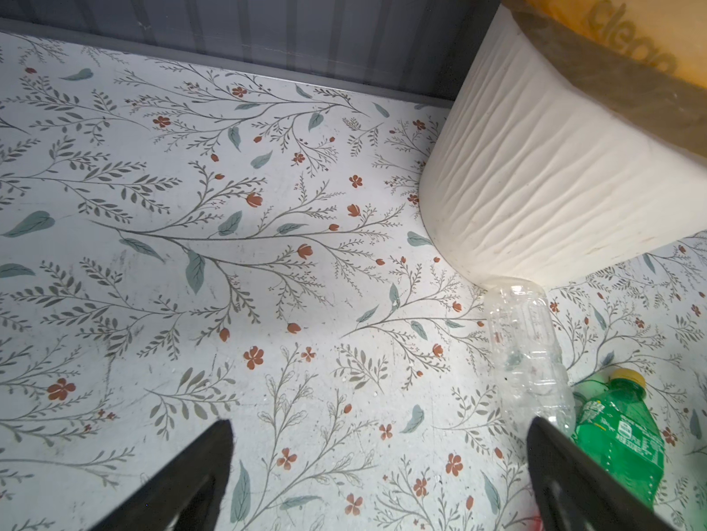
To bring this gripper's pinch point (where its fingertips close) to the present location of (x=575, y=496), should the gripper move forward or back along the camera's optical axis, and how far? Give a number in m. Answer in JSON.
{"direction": "back", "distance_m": 0.027}

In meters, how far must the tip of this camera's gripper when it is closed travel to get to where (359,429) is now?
0.182

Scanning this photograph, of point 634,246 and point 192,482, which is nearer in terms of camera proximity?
point 192,482

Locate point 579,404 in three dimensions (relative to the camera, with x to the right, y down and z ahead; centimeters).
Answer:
(24.8, 14.2, 30.4)

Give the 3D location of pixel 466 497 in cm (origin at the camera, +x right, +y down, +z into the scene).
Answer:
(9.9, 18.8, 25.1)

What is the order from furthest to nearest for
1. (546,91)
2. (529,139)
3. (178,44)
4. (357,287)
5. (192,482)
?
(178,44), (357,287), (529,139), (546,91), (192,482)

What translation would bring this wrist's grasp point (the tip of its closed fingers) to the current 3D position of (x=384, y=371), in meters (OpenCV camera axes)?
(0.023, 0.043, 0.185)

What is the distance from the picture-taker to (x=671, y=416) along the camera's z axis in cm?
32.1

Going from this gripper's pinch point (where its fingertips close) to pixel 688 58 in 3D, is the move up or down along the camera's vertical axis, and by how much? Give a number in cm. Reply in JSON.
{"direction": "up", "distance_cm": 13.7}

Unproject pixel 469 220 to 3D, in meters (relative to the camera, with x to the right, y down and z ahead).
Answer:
(0.112, -0.040, 0.277)

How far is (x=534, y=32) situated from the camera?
17.0cm

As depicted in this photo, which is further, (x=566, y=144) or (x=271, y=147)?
(x=271, y=147)

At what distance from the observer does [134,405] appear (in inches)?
9.28

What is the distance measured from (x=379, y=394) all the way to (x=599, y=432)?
0.703 ft

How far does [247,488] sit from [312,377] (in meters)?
0.084

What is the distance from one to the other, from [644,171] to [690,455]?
365mm

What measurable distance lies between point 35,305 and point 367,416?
0.272 meters

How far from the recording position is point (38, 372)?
0.233 meters

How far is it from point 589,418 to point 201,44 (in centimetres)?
60.9

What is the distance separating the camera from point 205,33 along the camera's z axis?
1.297ft

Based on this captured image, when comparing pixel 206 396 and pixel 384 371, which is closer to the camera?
pixel 206 396

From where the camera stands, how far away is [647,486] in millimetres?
236

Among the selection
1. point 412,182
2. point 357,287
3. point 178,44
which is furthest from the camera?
point 178,44

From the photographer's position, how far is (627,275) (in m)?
0.395

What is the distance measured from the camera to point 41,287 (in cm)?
25.5

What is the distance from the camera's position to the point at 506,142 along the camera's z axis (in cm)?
21.1

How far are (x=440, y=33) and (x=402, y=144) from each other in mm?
156
